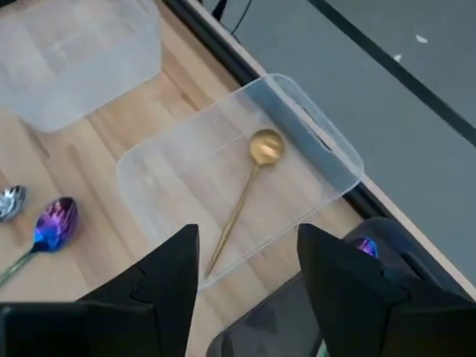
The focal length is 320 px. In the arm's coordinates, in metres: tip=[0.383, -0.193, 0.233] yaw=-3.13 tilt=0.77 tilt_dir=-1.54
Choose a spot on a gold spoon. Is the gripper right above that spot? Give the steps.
Gold spoon: pixel (266, 142)
Where the gripper would land: (237, 291)
Gap right in the picture ≈ 0.034 m
Gap up in the picture ≈ 0.153 m
Picture right, in the arm's axes = (cos(yaw), sin(yaw)) = (cos(-3.13), sin(-3.13)) = (-1.000, -0.012)
Picture up, in the arm's axes = (-sin(yaw), cos(yaw)) = (0.012, -1.000)
Move = gap right × picture right + gap up × picture up = 0.034 × (-1.000, -0.012) + 0.153 × (0.012, -1.000) = (-0.032, -0.153) m
Goal = tip + move = (0.383, -0.193) + (-0.032, -0.153) = (0.351, -0.346) m
Distance to move = √((-0.032)² + (-0.153)²) = 0.156 m
Lined up (within 0.02 m)? 0.156 ≥ 0.02, so no
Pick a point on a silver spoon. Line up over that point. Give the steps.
Silver spoon: pixel (5, 204)
Where the gripper would land: (237, 291)
Gap right in the picture ≈ -0.244 m
Gap up in the picture ≈ 0.084 m
Picture right, in the arm's axes = (cos(yaw), sin(yaw)) = (cos(-3.13), sin(-3.13)) = (-1.000, -0.012)
Picture up, in the arm's axes = (-sin(yaw), cos(yaw)) = (0.012, -1.000)
Move = gap right × picture right + gap up × picture up = -0.244 × (-1.000, -0.012) + 0.084 × (0.012, -1.000) = (0.245, -0.081) m
Goal = tip + move = (0.383, -0.193) + (0.245, -0.081) = (0.628, -0.274) m
Distance to move = √(0.245² + (-0.081)²) = 0.258 m
Already lined up (within 0.02 m)? 0.258 ≥ 0.02, so no
